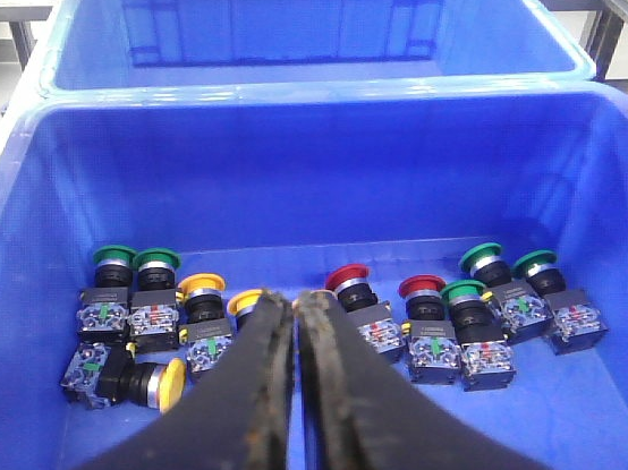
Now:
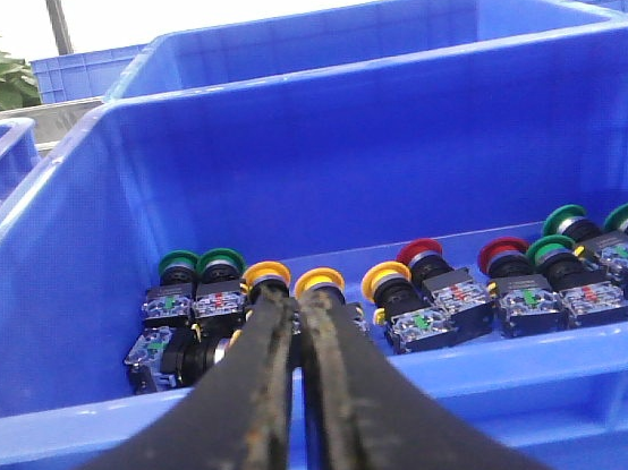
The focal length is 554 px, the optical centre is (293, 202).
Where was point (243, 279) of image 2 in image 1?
[179, 288]
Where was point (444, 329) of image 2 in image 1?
hidden
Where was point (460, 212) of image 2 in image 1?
[392, 225]
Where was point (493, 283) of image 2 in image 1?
[408, 323]
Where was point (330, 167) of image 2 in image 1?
[276, 181]
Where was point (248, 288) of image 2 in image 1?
[185, 299]
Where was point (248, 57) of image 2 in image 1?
out of view
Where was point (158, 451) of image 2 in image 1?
on the gripper
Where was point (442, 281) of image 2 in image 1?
[364, 316]
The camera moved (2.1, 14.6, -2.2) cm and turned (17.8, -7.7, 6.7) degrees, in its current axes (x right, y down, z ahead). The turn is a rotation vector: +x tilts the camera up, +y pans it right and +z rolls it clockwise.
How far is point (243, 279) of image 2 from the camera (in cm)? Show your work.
Match in image 1: (179, 288)
Lens distortion: small
Without the rotation = (179, 288) rotated by (-17.8, 7.7, -6.7) degrees = (270, 486)
Disparity in y = 486 - 279 = 207 px
Pixels from centre = 486 - 202 = 284 px
Depth = (focal length * move down - pixels from centre * move ahead) / disparity = (554 * 14.6 - 284 * (-2.2)) / 207 = (8088.4 - (-624.8)) / 207 = 8713.2 / 207 = 42.1 cm
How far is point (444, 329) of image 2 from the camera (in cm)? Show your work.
Match in image 1: hidden, so can't triangulate
Depth by eye: about 35.7 cm
